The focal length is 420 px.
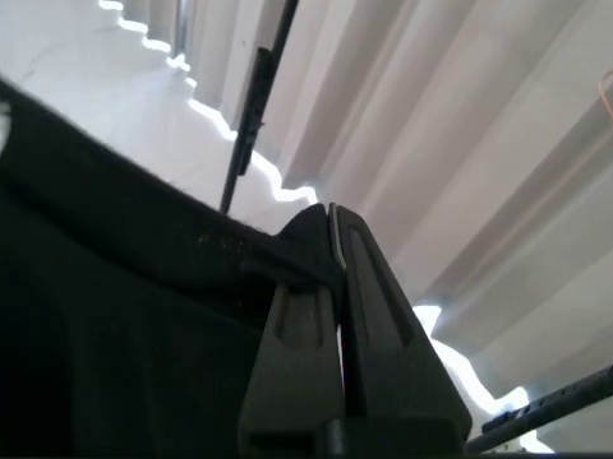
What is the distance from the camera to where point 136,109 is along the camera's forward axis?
5.123ft

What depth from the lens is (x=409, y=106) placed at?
3.501 ft

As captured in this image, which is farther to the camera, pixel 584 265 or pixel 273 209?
pixel 273 209

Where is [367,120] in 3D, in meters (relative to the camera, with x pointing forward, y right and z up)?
(1.178, 0.170, 0.309)

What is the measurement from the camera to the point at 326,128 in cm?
131.3

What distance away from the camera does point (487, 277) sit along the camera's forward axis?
106.4 cm

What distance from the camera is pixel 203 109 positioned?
5.363ft

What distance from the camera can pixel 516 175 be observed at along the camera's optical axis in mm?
926

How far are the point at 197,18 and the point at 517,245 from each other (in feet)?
4.099

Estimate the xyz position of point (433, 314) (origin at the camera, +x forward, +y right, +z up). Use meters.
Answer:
(1.234, 0.373, -0.250)

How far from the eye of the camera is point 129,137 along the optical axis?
4.831ft

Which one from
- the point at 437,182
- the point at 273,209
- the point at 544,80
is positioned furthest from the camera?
the point at 273,209

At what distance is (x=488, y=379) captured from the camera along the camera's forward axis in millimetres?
1153

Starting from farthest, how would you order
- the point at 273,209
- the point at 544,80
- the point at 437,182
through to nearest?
1. the point at 273,209
2. the point at 437,182
3. the point at 544,80

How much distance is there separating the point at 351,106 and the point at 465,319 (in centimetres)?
69.1

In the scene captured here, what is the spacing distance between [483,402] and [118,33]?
2.002 m

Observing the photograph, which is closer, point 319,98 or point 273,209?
point 319,98

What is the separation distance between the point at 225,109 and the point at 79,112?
0.531 m

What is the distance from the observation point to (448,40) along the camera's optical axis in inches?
36.79

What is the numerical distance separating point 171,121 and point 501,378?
1395mm

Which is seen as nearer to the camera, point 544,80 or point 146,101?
point 544,80

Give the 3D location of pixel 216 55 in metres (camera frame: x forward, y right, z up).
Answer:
(1.436, -0.315, 0.610)

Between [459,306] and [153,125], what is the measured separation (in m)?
1.223
